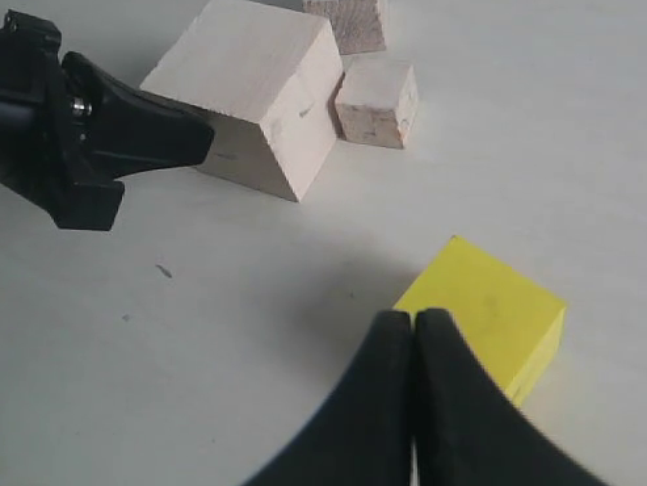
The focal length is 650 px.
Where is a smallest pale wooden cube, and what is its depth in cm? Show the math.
Position in the image: (378, 95)
Opposite edges: (371, 143), (383, 59)
Size in the image = √((383 - 371)² + (143 - 59)²) = 85 px
Real size ≈ 5.3 cm
Depth = focal length · real size / size in the image = 650 · 5.3 / 85 = 40.5 cm
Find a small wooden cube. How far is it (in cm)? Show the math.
Position in the image: (259, 66)
Opposite edges: (159, 63), (330, 116)
Size in the image = √((330 - 159)² + (116 - 63)²) = 179 px
Real size ≈ 10.1 cm
Depth = focal length · real size / size in the image = 650 · 10.1 / 179 = 36.7 cm
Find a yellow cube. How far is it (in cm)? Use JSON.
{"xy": [509, 321], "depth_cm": 27.5}
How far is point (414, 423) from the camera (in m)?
0.10
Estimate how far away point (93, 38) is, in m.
0.51
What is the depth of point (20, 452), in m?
0.34
